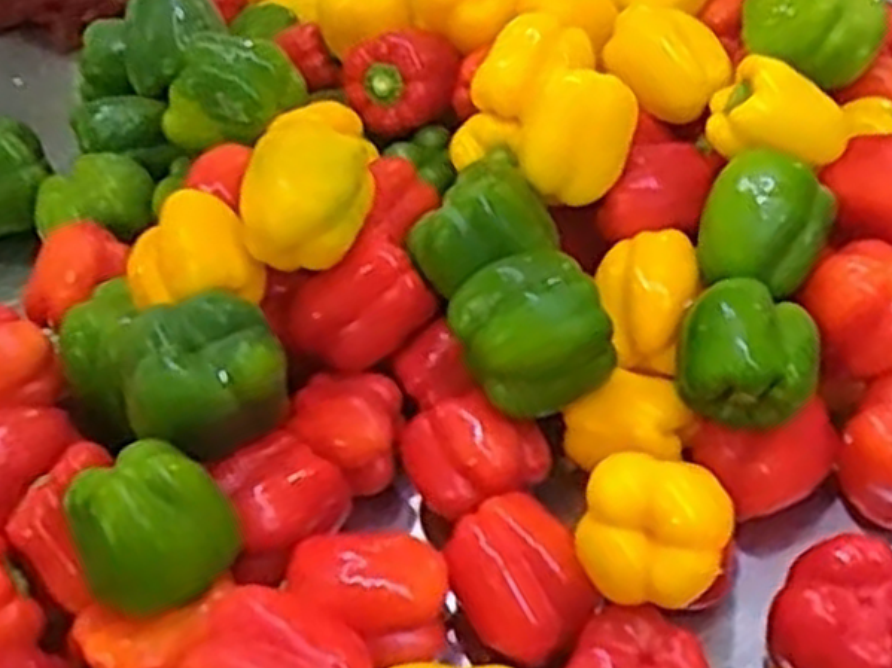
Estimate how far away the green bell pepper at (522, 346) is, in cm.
68.4
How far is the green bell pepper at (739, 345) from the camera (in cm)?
66.5
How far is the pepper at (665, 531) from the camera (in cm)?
58.3
